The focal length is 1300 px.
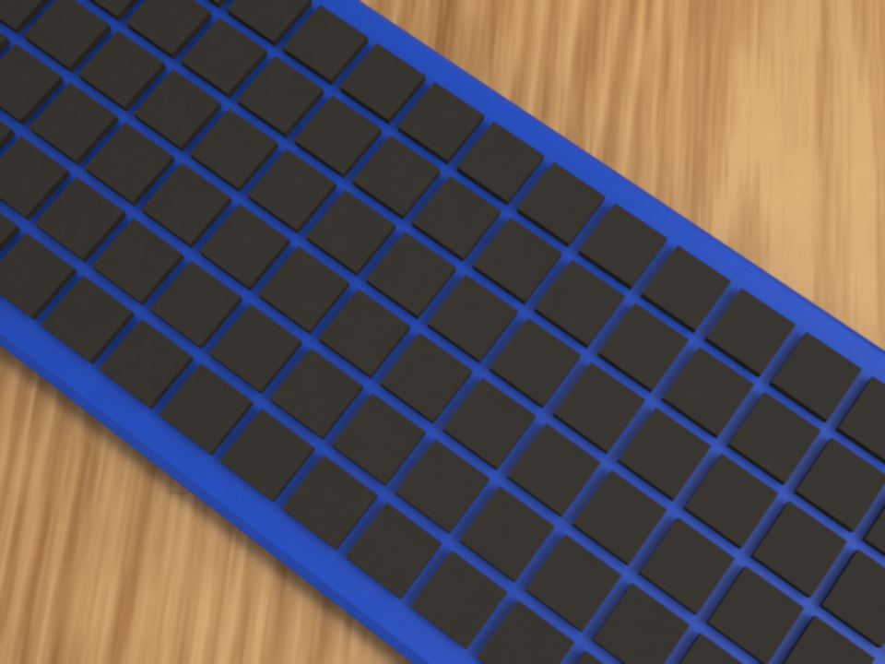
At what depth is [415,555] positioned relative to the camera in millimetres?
304

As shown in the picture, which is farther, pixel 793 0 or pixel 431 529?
pixel 793 0

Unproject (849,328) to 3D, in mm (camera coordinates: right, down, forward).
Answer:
(101, -1, 325)

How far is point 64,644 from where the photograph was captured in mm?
315

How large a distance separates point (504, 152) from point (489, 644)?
0.123m

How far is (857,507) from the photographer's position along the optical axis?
308 mm

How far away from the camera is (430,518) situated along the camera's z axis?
307mm

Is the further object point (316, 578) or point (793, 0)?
point (793, 0)

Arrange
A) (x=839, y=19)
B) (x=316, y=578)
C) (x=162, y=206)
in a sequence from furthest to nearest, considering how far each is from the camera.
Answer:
(x=839, y=19) → (x=162, y=206) → (x=316, y=578)

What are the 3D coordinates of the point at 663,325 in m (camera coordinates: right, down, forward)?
(0.054, -0.002, 0.321)

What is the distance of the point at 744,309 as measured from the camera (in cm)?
32.2

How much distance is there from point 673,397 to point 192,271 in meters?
0.122

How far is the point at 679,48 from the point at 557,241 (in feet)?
0.243

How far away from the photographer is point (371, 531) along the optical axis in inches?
12.04

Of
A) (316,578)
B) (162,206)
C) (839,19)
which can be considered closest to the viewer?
(316,578)

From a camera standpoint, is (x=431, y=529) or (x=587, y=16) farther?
(x=587, y=16)

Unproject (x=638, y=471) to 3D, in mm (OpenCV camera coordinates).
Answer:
(47, 33, 310)

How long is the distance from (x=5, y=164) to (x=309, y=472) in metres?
0.112

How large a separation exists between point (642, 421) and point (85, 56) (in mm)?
173

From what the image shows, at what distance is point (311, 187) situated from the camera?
331 mm

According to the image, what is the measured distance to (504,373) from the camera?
317mm

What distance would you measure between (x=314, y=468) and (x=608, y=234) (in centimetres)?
9.3

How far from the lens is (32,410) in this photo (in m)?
0.331
